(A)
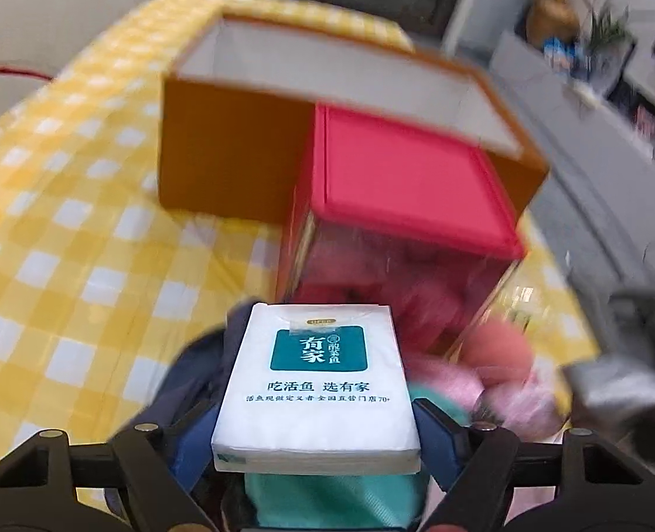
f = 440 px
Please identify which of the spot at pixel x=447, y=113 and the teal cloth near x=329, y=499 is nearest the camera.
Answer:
The teal cloth near x=329, y=499 is the nearer one.
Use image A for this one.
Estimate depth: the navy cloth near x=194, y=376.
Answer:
The depth is 0.219 metres.
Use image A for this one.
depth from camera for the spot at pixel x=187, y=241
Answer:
Depth: 0.309 metres.
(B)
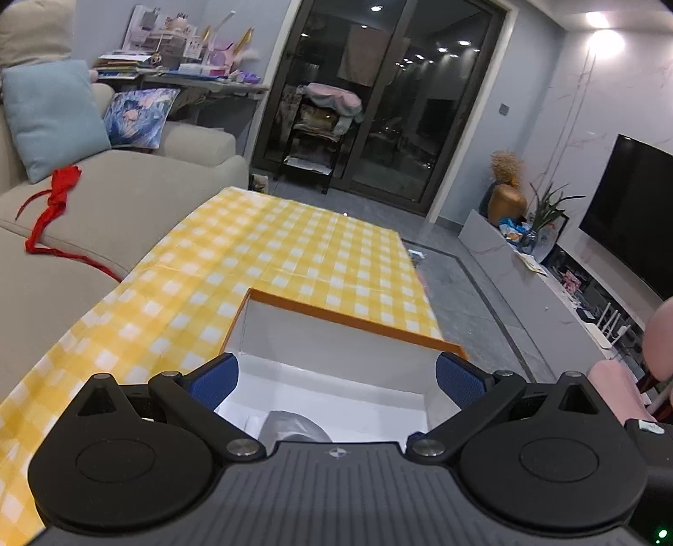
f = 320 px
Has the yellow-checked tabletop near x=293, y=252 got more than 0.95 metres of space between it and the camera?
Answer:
No
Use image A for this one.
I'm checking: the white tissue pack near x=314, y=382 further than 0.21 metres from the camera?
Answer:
No
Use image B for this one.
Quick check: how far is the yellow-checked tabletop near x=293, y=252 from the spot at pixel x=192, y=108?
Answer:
1.926 metres
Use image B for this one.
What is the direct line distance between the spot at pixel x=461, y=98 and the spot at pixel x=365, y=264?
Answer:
Somewhere around 2.349 metres.
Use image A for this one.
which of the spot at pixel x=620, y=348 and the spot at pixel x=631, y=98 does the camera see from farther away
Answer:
Farther: the spot at pixel x=631, y=98
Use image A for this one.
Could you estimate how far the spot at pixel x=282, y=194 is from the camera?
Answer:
Depth: 0.319 metres.
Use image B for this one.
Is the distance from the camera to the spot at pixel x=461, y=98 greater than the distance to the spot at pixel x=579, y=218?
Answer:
Yes
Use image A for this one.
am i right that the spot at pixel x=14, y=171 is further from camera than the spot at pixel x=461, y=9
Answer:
No
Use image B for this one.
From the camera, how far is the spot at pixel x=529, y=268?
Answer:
That's 1.659 metres.
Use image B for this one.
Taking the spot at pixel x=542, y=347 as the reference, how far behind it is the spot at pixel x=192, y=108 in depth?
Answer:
by 0.472 metres
